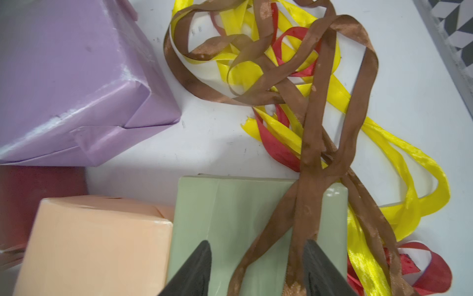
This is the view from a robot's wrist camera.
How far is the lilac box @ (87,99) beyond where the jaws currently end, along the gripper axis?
0.078 m.
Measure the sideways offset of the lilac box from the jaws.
0.137 m to the left.
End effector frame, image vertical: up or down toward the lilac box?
Up.
